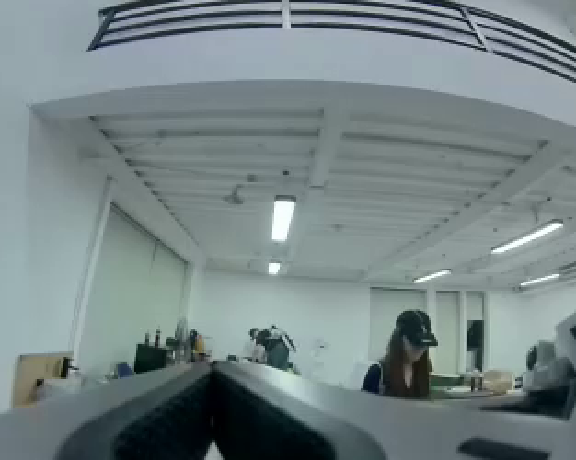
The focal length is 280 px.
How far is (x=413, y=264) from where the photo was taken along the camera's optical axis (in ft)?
18.799

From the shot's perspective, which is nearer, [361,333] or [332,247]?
[332,247]

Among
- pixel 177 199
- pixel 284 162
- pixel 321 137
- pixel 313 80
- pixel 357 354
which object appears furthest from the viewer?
pixel 357 354

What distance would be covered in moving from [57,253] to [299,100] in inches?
78.25

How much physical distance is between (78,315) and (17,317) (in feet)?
2.196

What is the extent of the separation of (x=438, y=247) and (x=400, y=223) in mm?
1436

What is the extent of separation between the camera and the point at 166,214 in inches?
144.24

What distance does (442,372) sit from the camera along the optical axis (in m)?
6.464

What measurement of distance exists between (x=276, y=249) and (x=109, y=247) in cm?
303.8

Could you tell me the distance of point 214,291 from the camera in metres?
6.135

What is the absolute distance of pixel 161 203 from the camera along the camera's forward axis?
3.393 metres

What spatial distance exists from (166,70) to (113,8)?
1.441 metres

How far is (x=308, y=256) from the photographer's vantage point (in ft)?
17.957

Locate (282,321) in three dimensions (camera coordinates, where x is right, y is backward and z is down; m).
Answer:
(-0.074, -6.201, 2.049)

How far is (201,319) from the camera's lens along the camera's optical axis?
587.1cm

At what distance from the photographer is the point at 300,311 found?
6345 mm

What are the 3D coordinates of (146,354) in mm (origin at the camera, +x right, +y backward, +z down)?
(-1557, -2743, 1461)

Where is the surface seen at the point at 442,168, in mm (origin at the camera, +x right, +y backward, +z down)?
(1387, -2443, -532)

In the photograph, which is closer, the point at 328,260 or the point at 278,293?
the point at 328,260

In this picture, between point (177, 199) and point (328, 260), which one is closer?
point (177, 199)

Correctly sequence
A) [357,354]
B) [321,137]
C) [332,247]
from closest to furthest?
[321,137]
[332,247]
[357,354]

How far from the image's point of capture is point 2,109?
983mm

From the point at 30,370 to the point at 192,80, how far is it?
218.6cm
